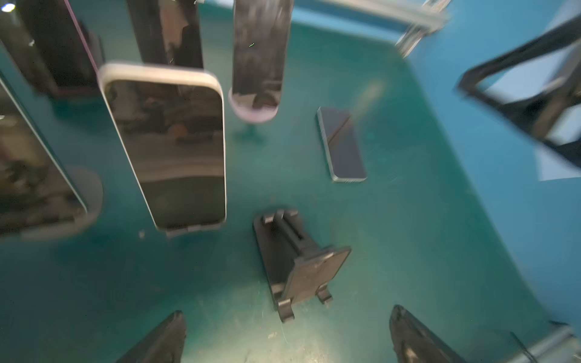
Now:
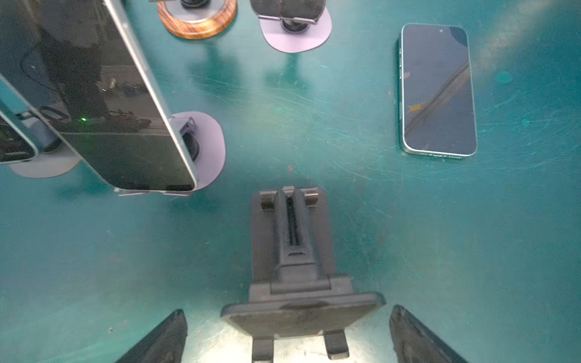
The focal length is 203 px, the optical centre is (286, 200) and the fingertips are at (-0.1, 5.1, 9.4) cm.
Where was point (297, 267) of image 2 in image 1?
[309, 248]
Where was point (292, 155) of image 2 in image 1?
[271, 190]
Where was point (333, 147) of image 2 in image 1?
[294, 182]
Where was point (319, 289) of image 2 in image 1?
[324, 253]
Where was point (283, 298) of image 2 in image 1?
[311, 260]
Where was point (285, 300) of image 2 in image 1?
[312, 260]
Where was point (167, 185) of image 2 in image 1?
[202, 219]
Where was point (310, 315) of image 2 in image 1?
[324, 264]
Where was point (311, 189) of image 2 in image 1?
[293, 209]
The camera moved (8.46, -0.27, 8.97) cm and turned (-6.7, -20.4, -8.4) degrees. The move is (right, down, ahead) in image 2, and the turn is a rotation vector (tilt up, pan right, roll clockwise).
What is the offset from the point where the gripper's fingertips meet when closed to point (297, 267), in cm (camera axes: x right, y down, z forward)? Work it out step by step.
Same point in image 1: (309, 248)
Lens distortion: small
Corrected for the turn = (309, 248) rotated by (6.7, 20.4, 8.4) degrees = (381, 236)
Disparity in x = 381 − 297 = 84 px
Pixels from centre = 381 − 286 = 95 px
Depth = (focal length × move right − pixels from centre × move ahead) ÷ disparity = (203 × 8.46 − 95 × 8.97) ÷ 84 = (1717.38 − 852.15) ÷ 84 = 865.23 ÷ 84 = 10.3 cm
Right of the camera ≈ 0.6 cm
Down from the camera ≈ 3.1 cm
Offset = (right, down, depth) − fingertips = (0.6, 3.1, 10.3) − (-0.1, 5.1, 9.4) = (0.7, -2.0, 0.9) cm
Between the fingers? no
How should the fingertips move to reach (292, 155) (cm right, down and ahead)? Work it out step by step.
Same point in image 1: (271, 190)
Lens distortion: small
Corrected for the turn = (271, 190) rotated by (6.7, 20.4, 8.4) degrees = (349, 168)
Disparity in x = 349 − 292 = 57 px
Pixels from centre = 349 − 286 = 63 px
Depth = (focal length × move right − pixels from centre × move ahead) ÷ disparity = (203 × 8.46 − 63 × 8.97) ÷ 57 = (1717.38 − 565.11) ÷ 57 = 1152.27 ÷ 57 = 20.2 cm
Right of the camera ≈ 0.6 cm
Down from the camera ≈ -4.2 cm
Offset = (right, down, depth) − fingertips = (0.6, -4.2, 20.2) − (-0.1, 5.1, 9.4) = (0.7, -9.3, 10.8) cm
Between the fingers? no
